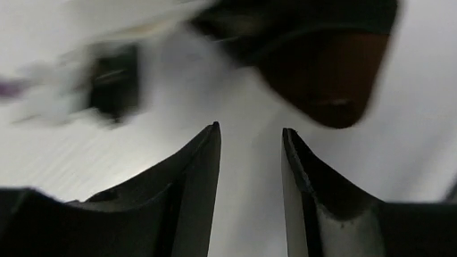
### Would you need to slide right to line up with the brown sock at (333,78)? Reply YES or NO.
YES

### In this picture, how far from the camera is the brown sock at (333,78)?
206 millimeters

